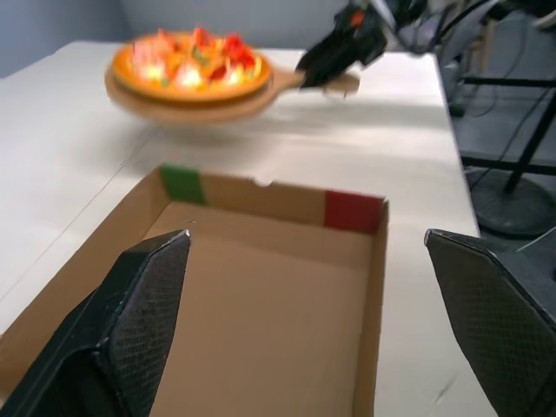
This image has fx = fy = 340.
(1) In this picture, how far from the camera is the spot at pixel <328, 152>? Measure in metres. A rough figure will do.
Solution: 0.41 m
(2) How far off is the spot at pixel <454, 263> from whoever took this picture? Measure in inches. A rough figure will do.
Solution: 3 in
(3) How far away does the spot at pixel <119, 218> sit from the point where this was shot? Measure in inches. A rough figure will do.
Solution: 11 in
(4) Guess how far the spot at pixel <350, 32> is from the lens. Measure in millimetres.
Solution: 355 mm
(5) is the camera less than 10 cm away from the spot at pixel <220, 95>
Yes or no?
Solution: No
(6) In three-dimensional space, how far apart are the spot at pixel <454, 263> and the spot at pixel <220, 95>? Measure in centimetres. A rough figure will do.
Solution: 29 cm
